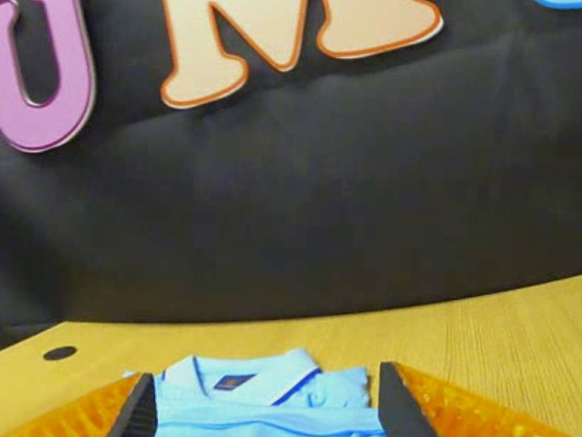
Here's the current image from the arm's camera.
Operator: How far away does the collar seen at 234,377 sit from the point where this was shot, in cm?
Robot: Its depth is about 44 cm.
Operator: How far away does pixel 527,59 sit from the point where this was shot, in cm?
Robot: Its depth is about 44 cm.
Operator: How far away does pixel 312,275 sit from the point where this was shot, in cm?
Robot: Its depth is about 57 cm.
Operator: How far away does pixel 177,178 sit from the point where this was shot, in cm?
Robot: Its depth is about 57 cm.
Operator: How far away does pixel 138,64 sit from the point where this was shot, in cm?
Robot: Its depth is about 55 cm.
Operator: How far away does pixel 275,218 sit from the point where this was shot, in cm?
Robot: Its depth is about 56 cm.
